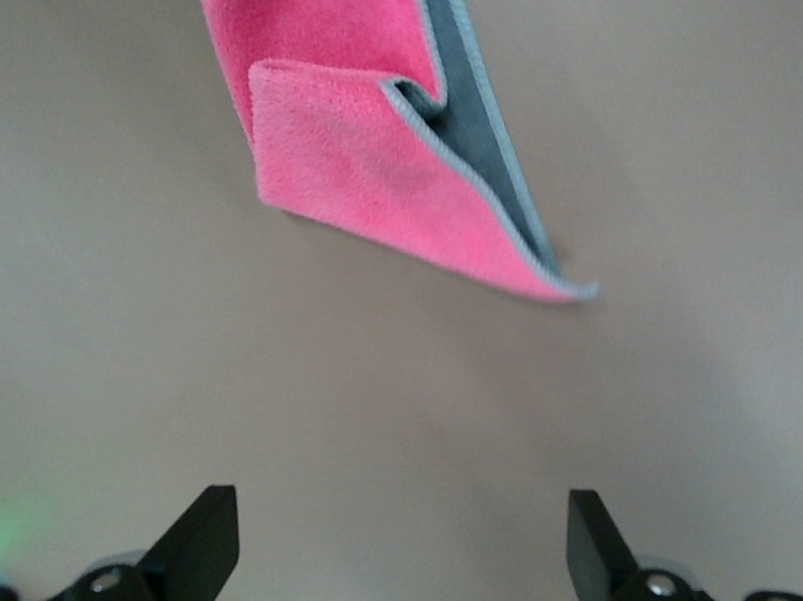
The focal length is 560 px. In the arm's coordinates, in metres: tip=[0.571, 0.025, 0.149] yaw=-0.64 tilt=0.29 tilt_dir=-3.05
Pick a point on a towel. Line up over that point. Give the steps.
Towel: at (346, 44)
Spot straight below the gripper: (482, 324)
Error right in the image ≈ -0.067 m
Error up in the image ≈ 0.141 m
Image right, in the arm's axes = (cos(yaw), sin(yaw)) = (cos(-0.64), sin(-0.64)) = (0.802, -0.597)
Image up, in the arm's axes = (-sin(yaw), cos(yaw)) = (0.597, 0.802)
Move = error right · image right + error up · image up = -0.067 · (0.802, -0.597) + 0.141 · (0.597, 0.802) = (0.030, 0.153) m
Target = tip + move = (0.571, 0.025) + (0.030, 0.153) = (0.601, 0.178) m
Length of the move = √(0.030² + 0.153²) = 0.156 m
Lined up before moving (within 0.02 m)? 0.156 ≥ 0.02, so no
